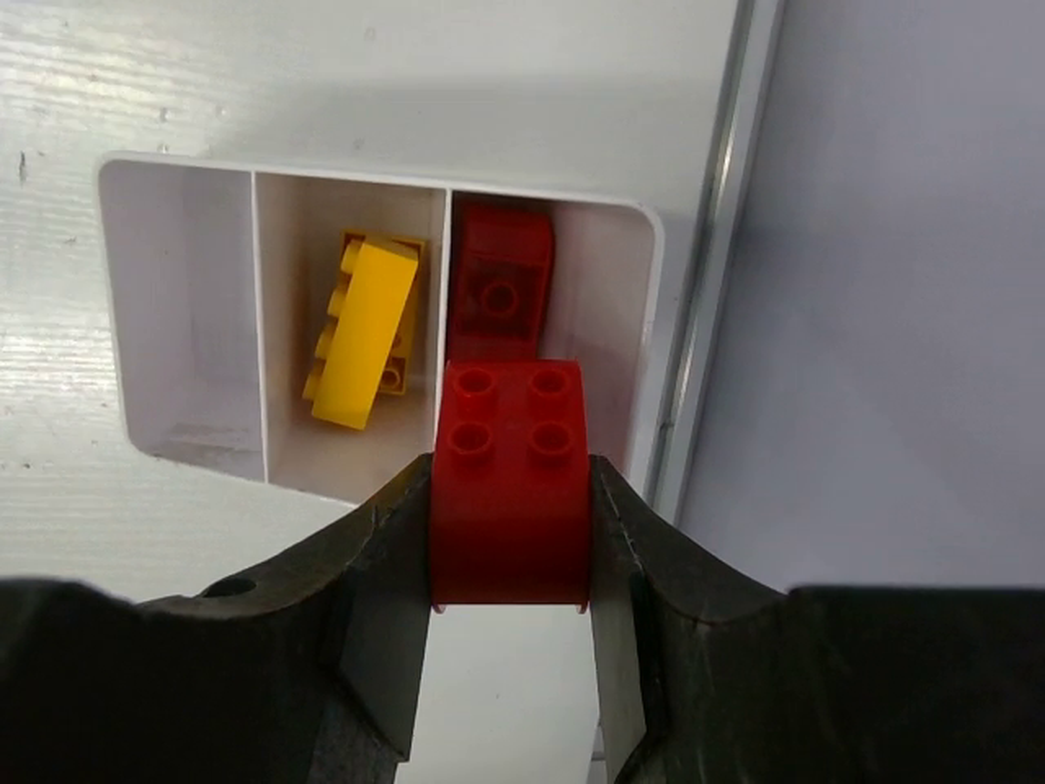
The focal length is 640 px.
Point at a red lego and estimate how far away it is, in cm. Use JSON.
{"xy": [510, 530], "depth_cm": 12.5}
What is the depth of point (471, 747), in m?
0.37
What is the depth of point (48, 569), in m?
0.29
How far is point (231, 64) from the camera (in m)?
0.23
